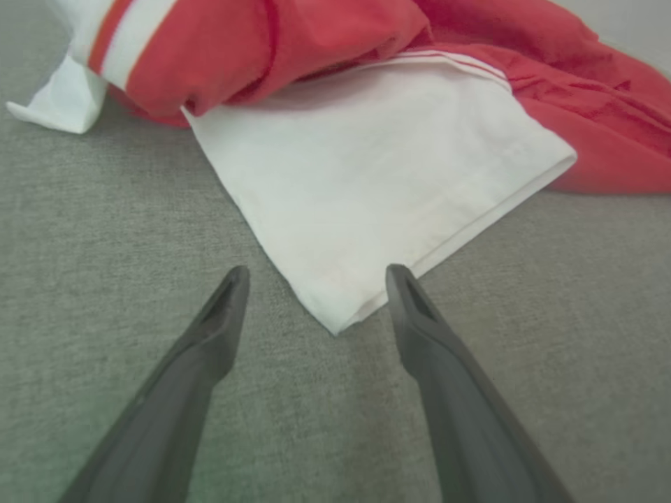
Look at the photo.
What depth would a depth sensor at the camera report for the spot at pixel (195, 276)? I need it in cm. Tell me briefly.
About 11.2 centimetres from the camera.
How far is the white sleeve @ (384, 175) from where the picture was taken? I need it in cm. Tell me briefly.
14.5 centimetres.
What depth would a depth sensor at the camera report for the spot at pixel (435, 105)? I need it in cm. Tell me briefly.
Estimated at 15.7 centimetres.
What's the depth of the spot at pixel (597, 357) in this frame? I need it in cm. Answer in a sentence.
The spot at pixel (597, 357) sits about 13.6 centimetres away.
